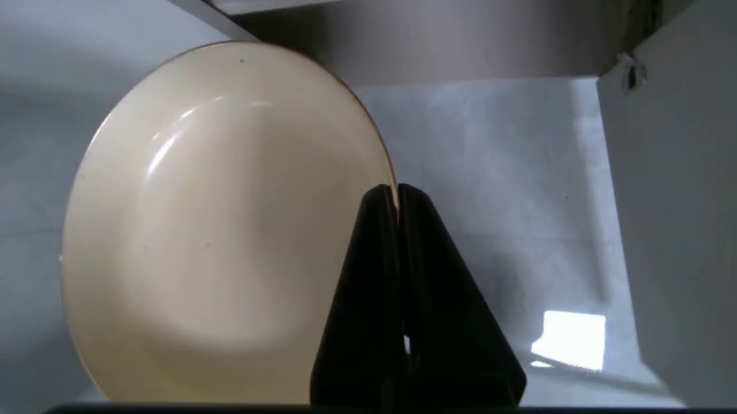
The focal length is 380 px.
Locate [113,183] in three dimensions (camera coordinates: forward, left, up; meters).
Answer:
(0.154, 0.104, 0.010)

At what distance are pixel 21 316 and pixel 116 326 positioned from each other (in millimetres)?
628

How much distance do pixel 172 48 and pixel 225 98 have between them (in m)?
0.275

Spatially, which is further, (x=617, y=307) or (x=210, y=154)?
(x=617, y=307)

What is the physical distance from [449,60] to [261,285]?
470mm

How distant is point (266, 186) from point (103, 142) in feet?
0.216

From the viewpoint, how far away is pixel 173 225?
162 millimetres

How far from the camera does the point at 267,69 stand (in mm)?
144

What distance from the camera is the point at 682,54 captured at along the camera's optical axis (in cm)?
27.1

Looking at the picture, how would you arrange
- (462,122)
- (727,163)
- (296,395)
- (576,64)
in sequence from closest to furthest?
(296,395) < (727,163) < (576,64) < (462,122)

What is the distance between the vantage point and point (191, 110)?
0.529 ft

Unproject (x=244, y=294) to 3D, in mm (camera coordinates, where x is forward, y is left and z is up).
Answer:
(157, 50, -37)

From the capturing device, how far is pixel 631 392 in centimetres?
63.1

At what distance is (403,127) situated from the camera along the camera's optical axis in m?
0.696

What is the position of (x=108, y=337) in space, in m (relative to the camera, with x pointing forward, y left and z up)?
(0.143, 0.098, -0.050)

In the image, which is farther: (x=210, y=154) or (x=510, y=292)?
(x=510, y=292)

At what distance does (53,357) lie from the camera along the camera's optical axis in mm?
634

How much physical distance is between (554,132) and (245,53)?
1.968 feet

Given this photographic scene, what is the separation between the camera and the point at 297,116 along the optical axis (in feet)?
0.497

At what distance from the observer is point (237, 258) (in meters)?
0.160

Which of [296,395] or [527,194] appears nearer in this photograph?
[296,395]

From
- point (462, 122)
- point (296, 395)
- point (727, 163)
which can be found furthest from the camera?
point (462, 122)
